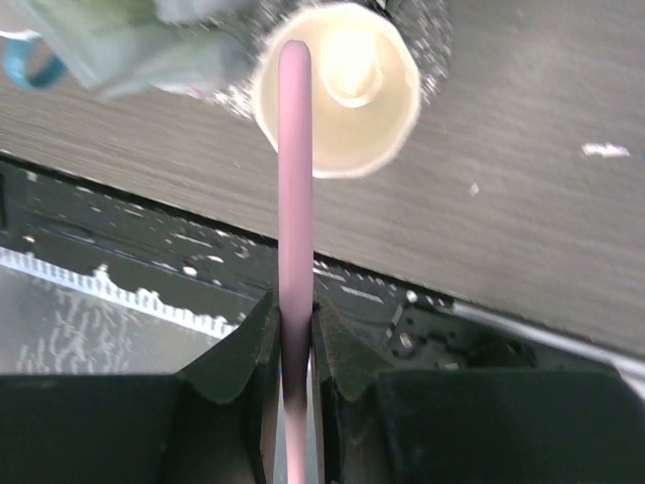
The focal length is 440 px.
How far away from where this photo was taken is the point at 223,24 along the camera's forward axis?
240 millimetres

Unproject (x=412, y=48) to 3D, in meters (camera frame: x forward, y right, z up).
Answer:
(0.305, 0.062, 0.134)

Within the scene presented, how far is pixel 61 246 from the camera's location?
1.445 feet

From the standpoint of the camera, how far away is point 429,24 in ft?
0.975

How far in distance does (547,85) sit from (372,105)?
148 mm

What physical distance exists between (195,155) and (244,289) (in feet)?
0.453

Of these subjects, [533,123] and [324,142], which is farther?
[533,123]

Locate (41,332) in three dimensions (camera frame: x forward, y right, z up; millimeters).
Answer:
(509, -341, -110)

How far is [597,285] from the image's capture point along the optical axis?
0.364 metres

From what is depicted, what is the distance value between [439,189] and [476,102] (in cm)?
6.9

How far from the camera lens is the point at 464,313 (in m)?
0.398

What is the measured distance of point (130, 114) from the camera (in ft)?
1.199

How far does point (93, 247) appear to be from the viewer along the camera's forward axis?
434 millimetres

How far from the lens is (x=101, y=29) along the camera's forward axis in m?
0.201

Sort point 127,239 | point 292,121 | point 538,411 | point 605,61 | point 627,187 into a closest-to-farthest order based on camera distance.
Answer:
1. point 538,411
2. point 292,121
3. point 605,61
4. point 627,187
5. point 127,239

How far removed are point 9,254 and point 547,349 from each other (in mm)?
556

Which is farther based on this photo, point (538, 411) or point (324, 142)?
point (324, 142)
